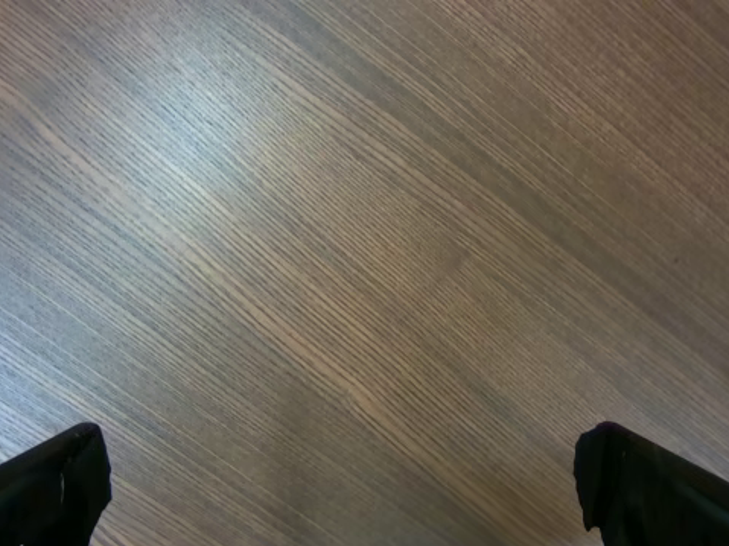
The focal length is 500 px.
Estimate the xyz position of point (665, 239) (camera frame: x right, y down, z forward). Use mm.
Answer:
(165, -18, 272)

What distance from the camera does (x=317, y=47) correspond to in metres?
0.25

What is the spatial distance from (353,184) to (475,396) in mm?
127

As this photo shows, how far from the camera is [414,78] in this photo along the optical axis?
255mm

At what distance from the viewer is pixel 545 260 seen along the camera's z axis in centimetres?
26.4

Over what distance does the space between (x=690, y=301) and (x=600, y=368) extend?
2.50 inches

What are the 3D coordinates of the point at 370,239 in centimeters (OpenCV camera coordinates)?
(0.3, -1.7, 25.3)

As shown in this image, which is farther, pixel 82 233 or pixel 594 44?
pixel 594 44

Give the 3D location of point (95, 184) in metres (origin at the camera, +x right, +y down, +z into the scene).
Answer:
(-0.131, -0.043, 0.236)

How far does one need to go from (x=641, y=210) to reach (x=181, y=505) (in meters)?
0.29

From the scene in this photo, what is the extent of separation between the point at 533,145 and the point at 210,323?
0.19 meters

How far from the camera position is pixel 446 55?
25.6cm

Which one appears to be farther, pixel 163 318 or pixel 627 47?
pixel 627 47

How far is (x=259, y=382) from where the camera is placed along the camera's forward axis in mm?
247

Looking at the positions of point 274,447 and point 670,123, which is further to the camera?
point 670,123

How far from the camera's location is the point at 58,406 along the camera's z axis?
0.772 feet

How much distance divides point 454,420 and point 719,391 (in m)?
0.15

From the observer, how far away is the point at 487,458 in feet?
0.86

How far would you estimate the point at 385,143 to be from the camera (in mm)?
253

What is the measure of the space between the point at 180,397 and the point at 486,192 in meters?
0.19

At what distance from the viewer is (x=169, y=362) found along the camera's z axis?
24.2cm
